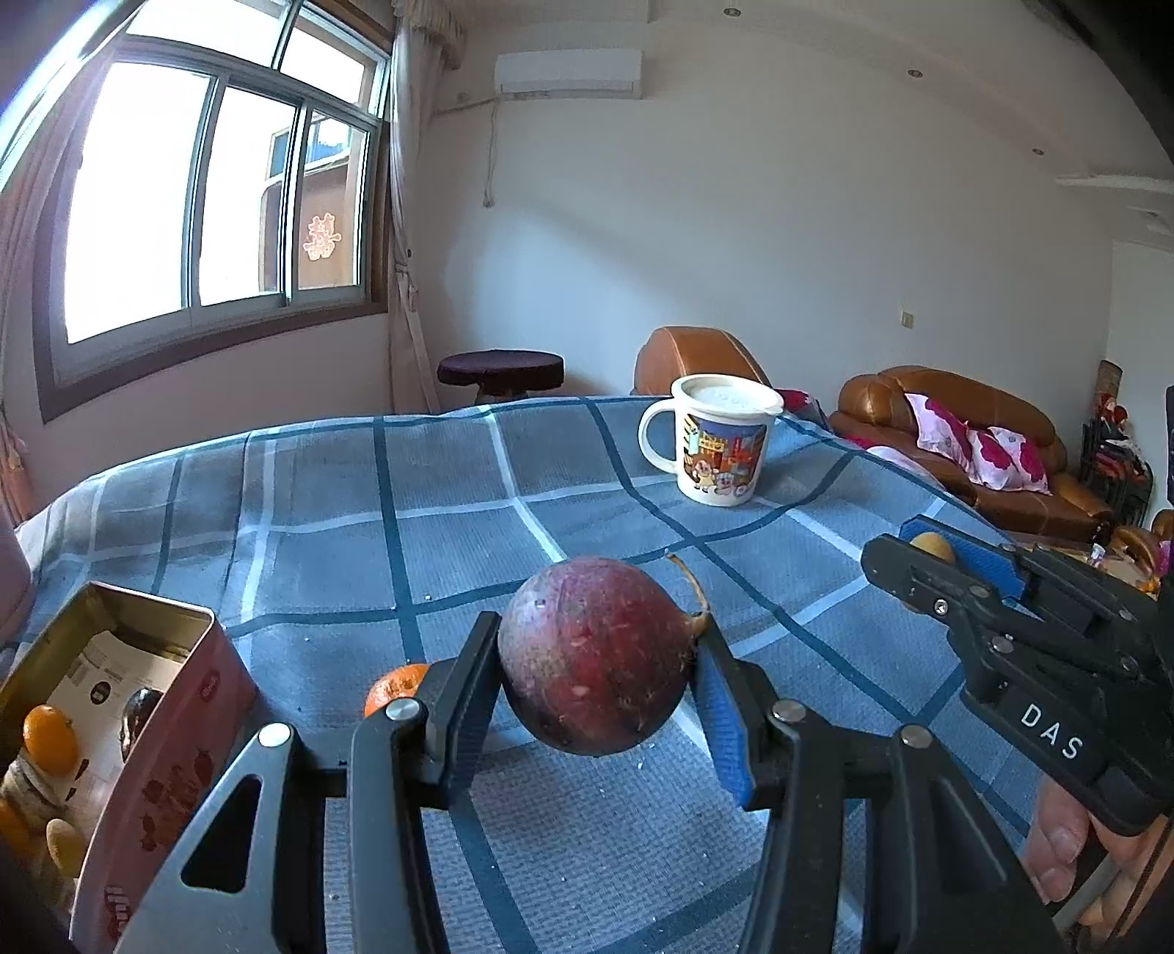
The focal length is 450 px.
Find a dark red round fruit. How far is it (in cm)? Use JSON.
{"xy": [593, 643], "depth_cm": 9.1}
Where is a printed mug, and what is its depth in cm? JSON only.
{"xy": [727, 415], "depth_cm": 33.7}
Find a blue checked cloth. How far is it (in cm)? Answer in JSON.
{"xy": [348, 551], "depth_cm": 28.2}
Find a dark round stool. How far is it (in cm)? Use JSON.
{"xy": [503, 376], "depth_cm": 196.0}
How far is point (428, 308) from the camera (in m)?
2.338
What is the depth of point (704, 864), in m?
0.122
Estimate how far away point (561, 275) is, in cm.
223.4
